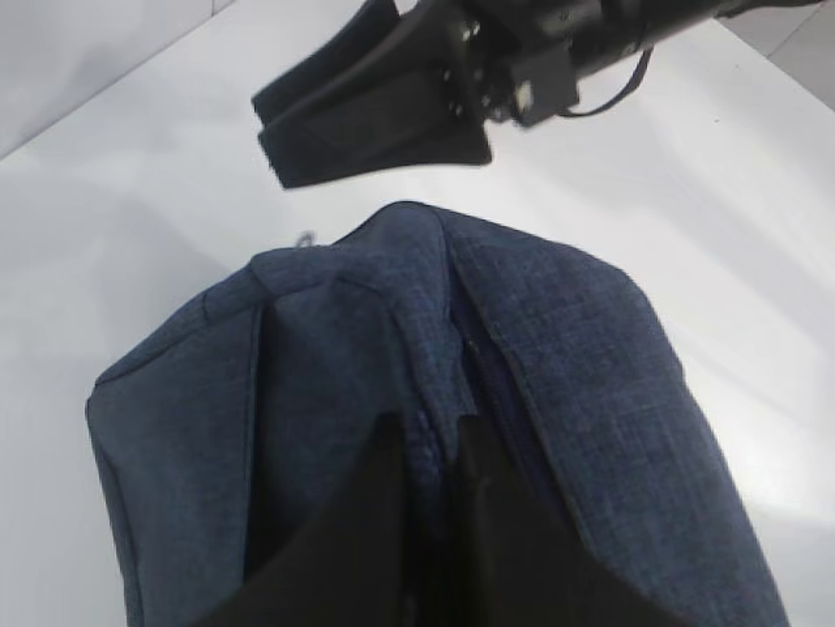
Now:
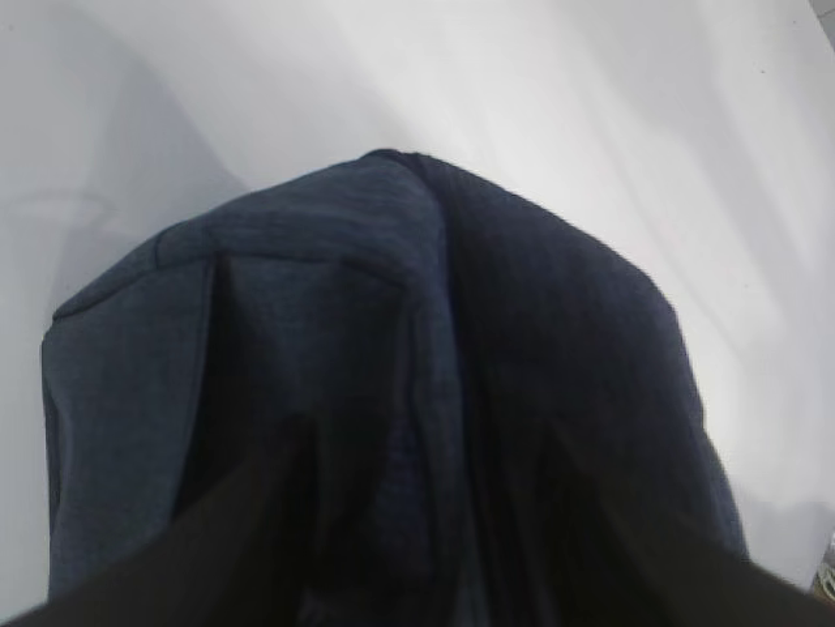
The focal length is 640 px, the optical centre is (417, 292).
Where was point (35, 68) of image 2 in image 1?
[92, 346]
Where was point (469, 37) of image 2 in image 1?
[433, 199]
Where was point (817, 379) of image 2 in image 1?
out of view
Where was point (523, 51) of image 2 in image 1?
[486, 192]
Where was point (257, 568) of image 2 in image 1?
on the gripper
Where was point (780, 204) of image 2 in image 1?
[793, 238]
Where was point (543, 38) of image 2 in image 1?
[501, 175]
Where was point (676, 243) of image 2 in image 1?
[690, 309]
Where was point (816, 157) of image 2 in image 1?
[818, 181]
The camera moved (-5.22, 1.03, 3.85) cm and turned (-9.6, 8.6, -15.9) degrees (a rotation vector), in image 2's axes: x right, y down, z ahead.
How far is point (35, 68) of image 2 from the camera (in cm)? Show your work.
Same point in image 1: (92, 346)
Lens distortion: small
Corrected for the turn = (92, 346) rotated by (9.6, -8.6, 15.9) degrees = (-31, 124)
Parallax in x = -31 − 35 = -66 px
Pixels from centre = -31 − 417 = -448 px
Depth = (focal length × move right − pixels from centre × move ahead) / parallax = (640 × (-5.22) − (-448) × 3.85) / (-66) = (-3340.8 − (-1724.8)) / (-66) = -1616 / (-66) = 24.5 cm
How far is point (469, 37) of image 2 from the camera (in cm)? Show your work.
Same point in image 1: (433, 199)
Lens distortion: small
Corrected for the turn = (433, 199) rotated by (9.6, -8.6, 15.9) degrees = (378, 81)
Parallax in x = 378 − 469 = -91 px
Pixels from centre = 378 − 417 = -39 px
Depth = (focal length × move right − pixels from centre × move ahead) / parallax = (640 × (-5.22) − (-39) × 3.85) / (-91) = (-3340.8 − (-150.15)) / (-91) = -3190.65 / (-91) = 35.1 cm
